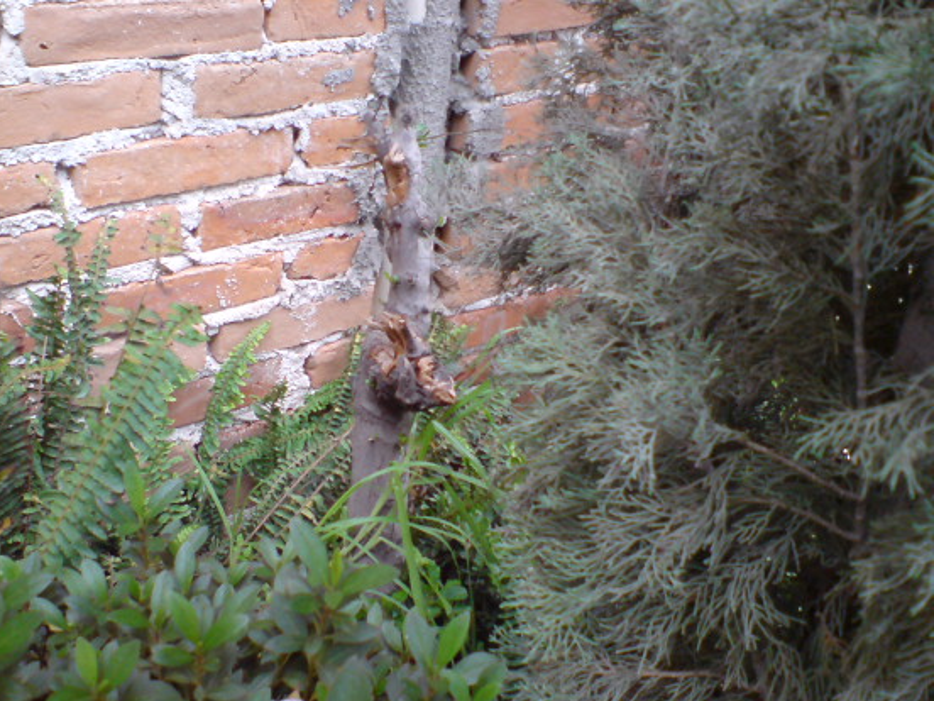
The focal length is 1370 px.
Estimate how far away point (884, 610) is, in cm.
87.6
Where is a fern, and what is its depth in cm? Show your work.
Pixel: (114, 437)
Edge pixels: (53, 559), (181, 309)
Size in pixels = sqrt((181 - 53)^2 + (559 - 309)^2) = 281 px
True size: about 24.2 cm
Distance from the camera = focal length * true size / size in pixels = 1370 * 24.2 / 281 = 118.0 cm
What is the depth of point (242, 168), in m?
1.463
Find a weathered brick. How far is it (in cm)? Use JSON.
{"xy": [22, 114], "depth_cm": 129.1}
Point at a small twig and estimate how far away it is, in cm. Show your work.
Pixel: (804, 515)
Edge pixels: (736, 500), (862, 539)
Size in pixels = sqrt((862 - 736)^2 + (539 - 500)^2) = 132 px
True size: about 8.6 cm
Distance from the camera = focal length * true size / size in pixels = 1370 * 8.6 / 132 = 89.3 cm
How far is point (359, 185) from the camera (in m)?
1.579
